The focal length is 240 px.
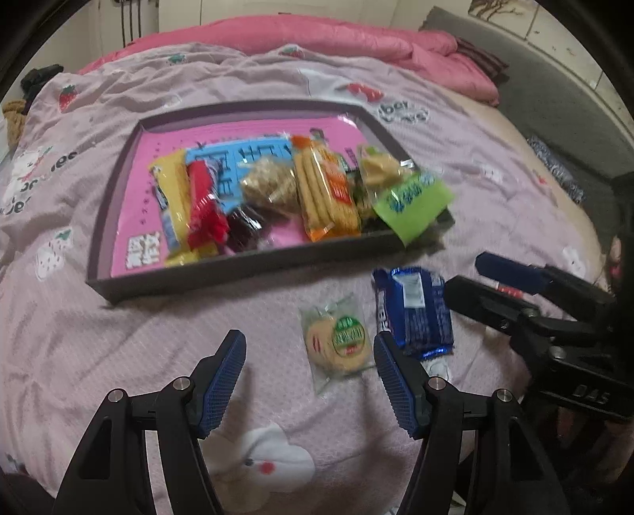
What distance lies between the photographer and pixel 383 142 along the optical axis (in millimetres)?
266

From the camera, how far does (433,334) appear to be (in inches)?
6.09

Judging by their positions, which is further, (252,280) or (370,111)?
(370,111)

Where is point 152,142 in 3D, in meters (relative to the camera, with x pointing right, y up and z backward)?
(-0.189, 0.152, -0.214)

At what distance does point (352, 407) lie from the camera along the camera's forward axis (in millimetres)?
136

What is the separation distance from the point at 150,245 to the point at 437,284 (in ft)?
0.74

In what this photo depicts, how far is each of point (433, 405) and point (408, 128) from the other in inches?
15.05

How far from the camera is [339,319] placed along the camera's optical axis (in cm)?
14.4

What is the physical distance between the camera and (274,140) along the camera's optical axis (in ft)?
0.81

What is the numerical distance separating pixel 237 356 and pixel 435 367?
0.455 ft

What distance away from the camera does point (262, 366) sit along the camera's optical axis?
142 mm

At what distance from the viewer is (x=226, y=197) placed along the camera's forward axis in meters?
0.20

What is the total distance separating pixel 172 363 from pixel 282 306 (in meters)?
0.08

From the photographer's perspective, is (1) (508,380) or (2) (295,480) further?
(1) (508,380)

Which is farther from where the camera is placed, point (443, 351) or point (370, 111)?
point (370, 111)

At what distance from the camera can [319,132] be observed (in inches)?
10.73

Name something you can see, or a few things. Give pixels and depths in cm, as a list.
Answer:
- tray (238, 273): 15.6 cm
- blue packet (414, 309): 15.5 cm
- pink bedspread (119, 337): 12.4 cm
- round cookie packet (337, 343): 13.8 cm
- green packet (412, 200): 17.6 cm

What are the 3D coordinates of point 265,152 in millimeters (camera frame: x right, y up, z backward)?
(-50, 126, -235)
